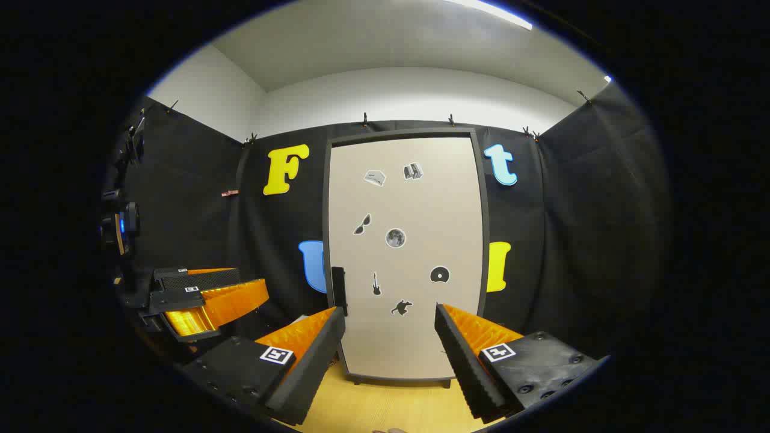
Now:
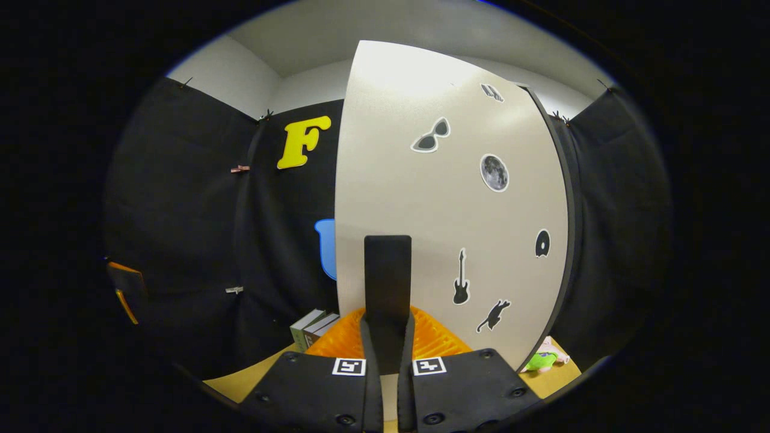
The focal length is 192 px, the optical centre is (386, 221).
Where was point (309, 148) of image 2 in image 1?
[290, 176]
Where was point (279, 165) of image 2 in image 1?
[264, 191]
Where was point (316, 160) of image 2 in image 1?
[297, 188]
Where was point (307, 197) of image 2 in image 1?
[291, 221]
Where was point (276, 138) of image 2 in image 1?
[261, 163]
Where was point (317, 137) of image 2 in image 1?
[297, 166]
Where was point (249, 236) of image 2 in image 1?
[242, 253]
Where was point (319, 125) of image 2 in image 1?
[299, 154]
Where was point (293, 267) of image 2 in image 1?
[282, 279]
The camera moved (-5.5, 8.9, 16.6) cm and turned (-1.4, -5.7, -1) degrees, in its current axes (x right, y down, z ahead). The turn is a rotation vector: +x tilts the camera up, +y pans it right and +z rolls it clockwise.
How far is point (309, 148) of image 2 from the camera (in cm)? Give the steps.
Match in image 1: (290, 176)
Lens distortion: too large to triangulate
Estimated depth ≈ 80.6 cm
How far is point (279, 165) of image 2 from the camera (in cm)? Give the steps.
Match in image 1: (264, 191)
Lens distortion: too large to triangulate
Estimated depth ≈ 81.8 cm
